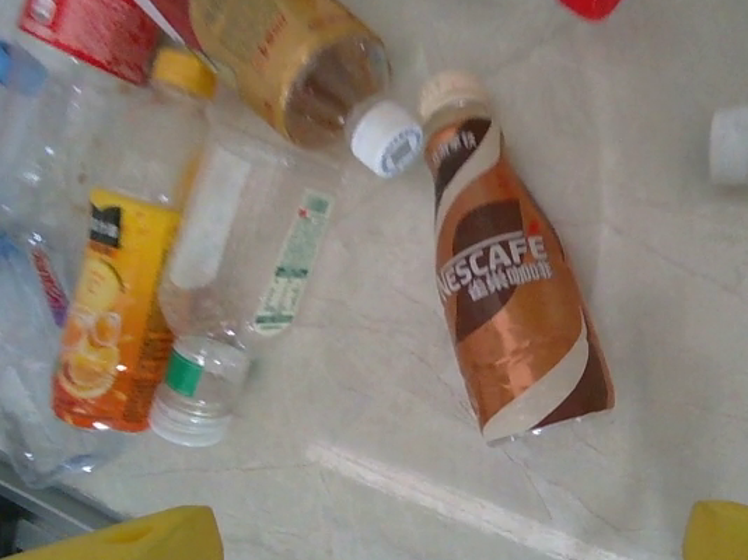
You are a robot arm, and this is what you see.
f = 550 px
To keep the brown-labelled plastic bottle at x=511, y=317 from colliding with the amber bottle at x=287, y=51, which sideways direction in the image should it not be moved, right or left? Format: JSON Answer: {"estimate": "left"}
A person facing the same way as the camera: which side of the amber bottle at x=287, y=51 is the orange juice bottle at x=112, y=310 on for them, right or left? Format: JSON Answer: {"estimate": "left"}
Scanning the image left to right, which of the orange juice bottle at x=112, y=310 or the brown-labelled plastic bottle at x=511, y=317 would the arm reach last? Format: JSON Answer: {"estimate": "the brown-labelled plastic bottle"}
